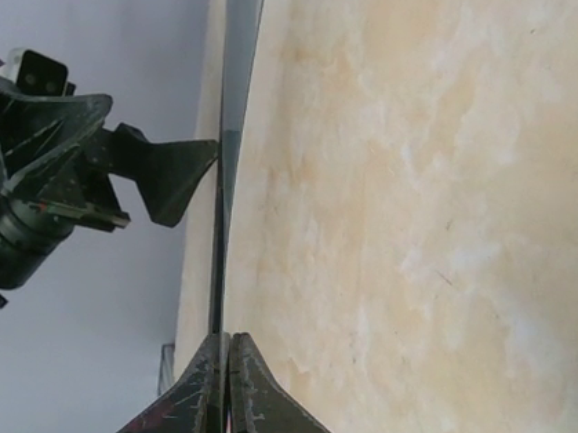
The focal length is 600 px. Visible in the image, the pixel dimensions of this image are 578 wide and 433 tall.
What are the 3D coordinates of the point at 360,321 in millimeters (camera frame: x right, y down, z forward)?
(28, 41, 232)

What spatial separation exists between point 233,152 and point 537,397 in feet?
1.016

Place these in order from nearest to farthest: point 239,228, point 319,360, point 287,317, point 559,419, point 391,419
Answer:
point 559,419 → point 391,419 → point 319,360 → point 287,317 → point 239,228

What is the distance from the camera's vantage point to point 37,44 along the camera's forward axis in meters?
0.541

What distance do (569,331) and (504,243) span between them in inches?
1.17

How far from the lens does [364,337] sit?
229 mm

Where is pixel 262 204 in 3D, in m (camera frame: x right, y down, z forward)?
(-0.016, -0.007, 0.359)

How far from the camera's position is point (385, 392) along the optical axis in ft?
0.700

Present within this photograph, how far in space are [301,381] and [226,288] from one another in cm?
15.9

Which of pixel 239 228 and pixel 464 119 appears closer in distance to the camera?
pixel 464 119

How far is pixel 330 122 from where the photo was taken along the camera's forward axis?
10.58 inches

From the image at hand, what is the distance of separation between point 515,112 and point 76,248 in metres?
0.560

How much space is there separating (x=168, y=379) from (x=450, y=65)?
592mm

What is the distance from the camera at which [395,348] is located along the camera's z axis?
0.208 meters

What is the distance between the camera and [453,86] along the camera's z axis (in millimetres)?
183

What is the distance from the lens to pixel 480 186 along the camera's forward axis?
0.169m

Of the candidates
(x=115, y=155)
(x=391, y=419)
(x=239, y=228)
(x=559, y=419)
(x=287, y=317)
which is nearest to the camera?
(x=559, y=419)

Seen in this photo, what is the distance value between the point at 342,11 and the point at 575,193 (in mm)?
153

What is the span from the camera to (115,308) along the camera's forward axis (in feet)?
2.225

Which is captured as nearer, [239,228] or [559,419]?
[559,419]

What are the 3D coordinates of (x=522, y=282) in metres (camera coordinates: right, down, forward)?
(0.058, 0.017, 0.152)

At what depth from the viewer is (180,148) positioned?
1.391ft

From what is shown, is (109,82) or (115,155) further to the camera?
(109,82)
